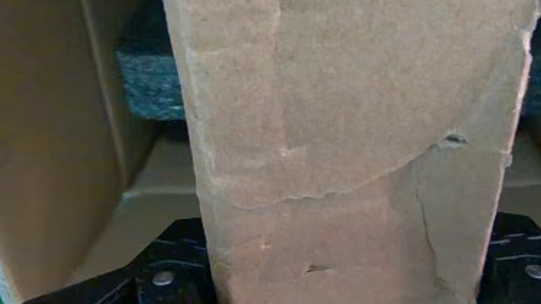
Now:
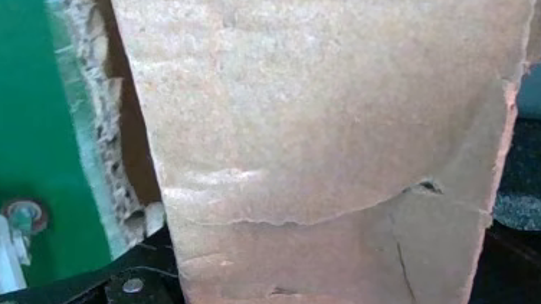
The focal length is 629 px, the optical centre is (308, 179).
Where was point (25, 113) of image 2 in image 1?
out of view
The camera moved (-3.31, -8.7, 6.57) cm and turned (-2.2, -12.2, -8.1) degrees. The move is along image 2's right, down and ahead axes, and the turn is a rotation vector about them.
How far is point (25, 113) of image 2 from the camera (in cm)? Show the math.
In image 1: out of view, so can't triangulate
Depth by eye ≈ 109.8 cm
